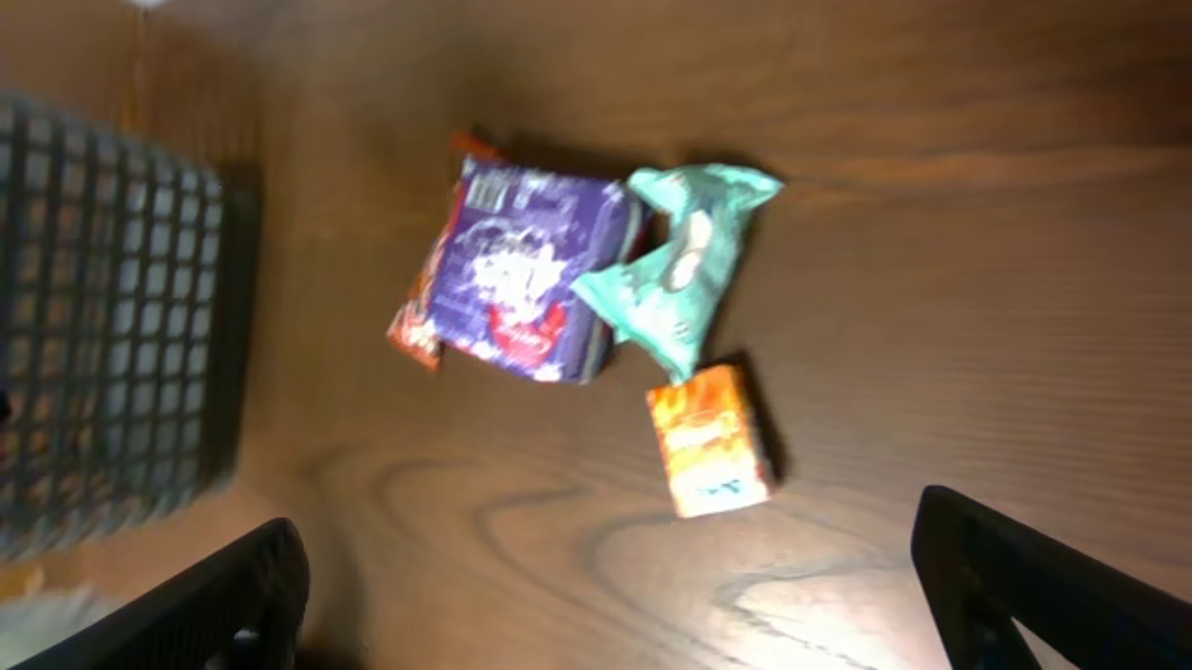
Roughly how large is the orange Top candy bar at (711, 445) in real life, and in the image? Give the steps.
Actual size ≈ 7.2 cm
Opposite edges: (693, 378), (728, 509)
Size in the image = sqrt((728 - 693)^2 + (509 - 378)^2) = 136 px
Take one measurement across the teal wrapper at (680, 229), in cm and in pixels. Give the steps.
Actual size ≈ 10.9 cm
Opposite edges: (628, 339), (711, 164)
Size in the image = sqrt((711 - 628)^2 + (339 - 164)^2) = 194 px
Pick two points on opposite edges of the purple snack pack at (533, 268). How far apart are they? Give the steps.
Actual size ≈ 12.1 cm
Opposite edges: (508, 368), (558, 175)
Size in the image = sqrt((558 - 508)^2 + (368 - 175)^2) = 199 px
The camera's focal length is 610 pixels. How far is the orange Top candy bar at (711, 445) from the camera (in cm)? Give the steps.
Distance from the camera = focal length * actual size / size in the image = 610 * 7.2 / 136 = 32.3 cm
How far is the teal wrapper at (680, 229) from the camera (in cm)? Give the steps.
Distance from the camera = focal length * actual size / size in the image = 610 * 10.9 / 194 = 34.3 cm
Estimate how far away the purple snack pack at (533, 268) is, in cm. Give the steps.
Distance from the camera = focal length * actual size / size in the image = 610 * 12.1 / 199 = 37.1 cm
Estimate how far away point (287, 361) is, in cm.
58.9
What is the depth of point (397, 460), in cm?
49.7
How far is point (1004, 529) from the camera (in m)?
0.076
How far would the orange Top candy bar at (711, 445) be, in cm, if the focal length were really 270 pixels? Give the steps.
Distance from the camera = focal length * actual size / size in the image = 270 * 7.2 / 136 = 14.3 cm
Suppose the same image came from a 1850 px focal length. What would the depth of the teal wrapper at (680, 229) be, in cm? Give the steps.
Distance from the camera = focal length * actual size / size in the image = 1850 * 10.9 / 194 = 103.9 cm
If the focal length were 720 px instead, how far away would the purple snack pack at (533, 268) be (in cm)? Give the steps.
Distance from the camera = focal length * actual size / size in the image = 720 * 12.1 / 199 = 43.8 cm
